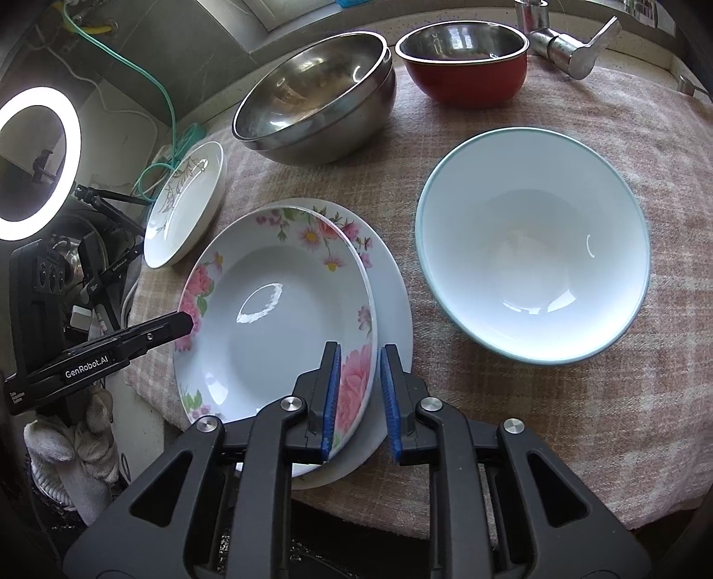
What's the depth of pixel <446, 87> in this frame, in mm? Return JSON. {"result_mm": 156}
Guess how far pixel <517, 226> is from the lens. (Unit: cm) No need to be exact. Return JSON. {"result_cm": 12}
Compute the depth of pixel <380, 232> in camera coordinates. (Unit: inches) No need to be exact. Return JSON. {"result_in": 7}
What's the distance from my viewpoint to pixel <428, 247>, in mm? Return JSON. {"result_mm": 110}
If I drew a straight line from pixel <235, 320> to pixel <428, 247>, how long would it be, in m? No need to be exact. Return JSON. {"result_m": 0.16}
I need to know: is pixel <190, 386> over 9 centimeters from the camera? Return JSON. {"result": true}
